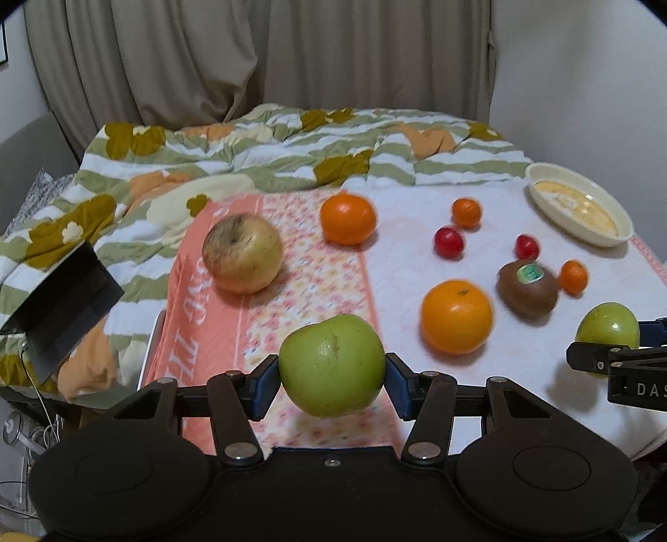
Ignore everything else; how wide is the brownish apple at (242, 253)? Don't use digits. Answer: Sixty-eight millimetres.
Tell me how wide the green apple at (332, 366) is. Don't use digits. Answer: Forty-eight millimetres.
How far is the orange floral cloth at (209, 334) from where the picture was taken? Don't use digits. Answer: Two hundred fifty-two millimetres.
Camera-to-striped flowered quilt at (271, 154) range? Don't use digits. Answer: Eight hundred forty-five millimetres.
